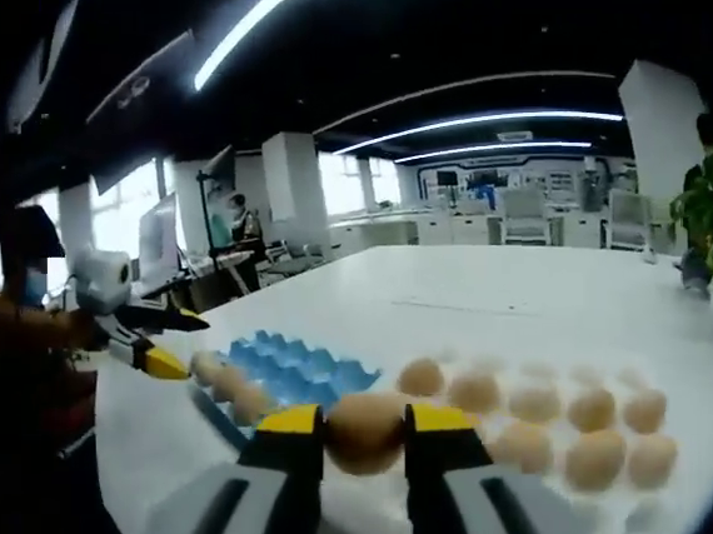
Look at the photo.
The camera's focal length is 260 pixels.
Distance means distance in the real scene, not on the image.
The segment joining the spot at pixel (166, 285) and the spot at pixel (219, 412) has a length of 20.1 inches.
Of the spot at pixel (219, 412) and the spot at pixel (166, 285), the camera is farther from the spot at pixel (166, 285).
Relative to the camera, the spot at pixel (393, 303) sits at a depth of 20.7 inches.
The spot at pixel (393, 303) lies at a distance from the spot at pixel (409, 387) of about 12.6 inches.
